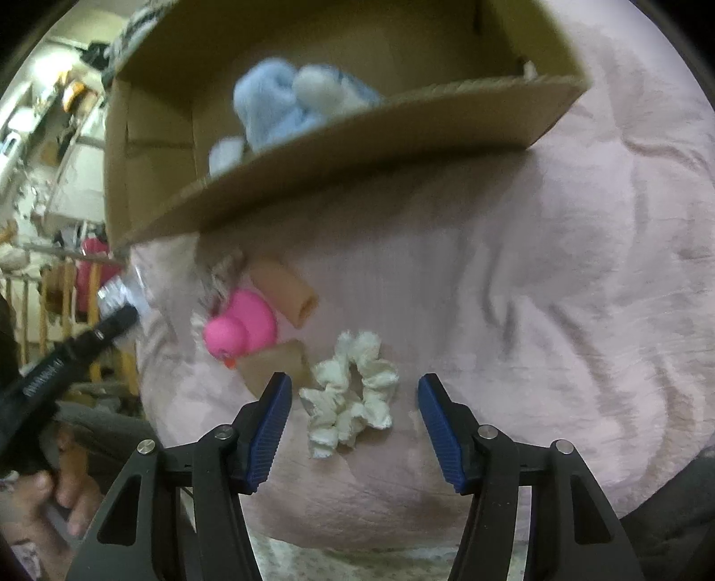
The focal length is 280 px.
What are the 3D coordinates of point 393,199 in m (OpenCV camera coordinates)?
(0.020, -0.060, 0.140)

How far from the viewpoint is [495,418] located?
0.098 meters

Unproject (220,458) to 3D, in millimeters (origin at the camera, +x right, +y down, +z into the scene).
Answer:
(-37, 41, 62)

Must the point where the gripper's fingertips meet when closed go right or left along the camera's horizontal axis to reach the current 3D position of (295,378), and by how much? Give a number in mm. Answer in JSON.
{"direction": "left", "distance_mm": 35}

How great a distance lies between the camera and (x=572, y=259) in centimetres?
9.2

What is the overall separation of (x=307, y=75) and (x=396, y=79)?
2.86 inches

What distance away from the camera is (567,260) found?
94mm

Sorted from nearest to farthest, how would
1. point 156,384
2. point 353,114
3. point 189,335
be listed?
point 353,114 → point 189,335 → point 156,384

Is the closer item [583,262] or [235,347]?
[583,262]

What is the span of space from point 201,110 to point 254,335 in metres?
0.243

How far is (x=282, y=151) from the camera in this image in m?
0.083

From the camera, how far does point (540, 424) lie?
87 mm

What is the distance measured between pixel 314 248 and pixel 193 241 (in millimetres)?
141

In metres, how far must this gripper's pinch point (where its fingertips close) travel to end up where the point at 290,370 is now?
0.042

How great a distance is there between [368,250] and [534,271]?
0.279 ft

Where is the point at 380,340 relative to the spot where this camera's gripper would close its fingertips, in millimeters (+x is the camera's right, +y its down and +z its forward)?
(11, -21, 9)

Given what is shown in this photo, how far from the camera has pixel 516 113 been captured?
0.217ft

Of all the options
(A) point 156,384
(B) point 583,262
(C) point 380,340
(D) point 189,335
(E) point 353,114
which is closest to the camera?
(E) point 353,114

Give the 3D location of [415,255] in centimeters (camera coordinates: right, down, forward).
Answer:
(3.0, -2.7, 13.3)

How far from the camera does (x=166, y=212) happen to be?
0.110m

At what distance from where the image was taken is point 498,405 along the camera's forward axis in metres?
0.099

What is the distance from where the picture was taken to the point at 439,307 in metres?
0.125

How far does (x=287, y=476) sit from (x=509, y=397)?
0.126 metres

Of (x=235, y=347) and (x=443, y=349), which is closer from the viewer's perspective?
(x=443, y=349)

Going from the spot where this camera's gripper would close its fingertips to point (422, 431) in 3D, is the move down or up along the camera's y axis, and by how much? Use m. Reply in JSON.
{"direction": "down", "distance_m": 0.019}

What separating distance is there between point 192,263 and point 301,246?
120 mm
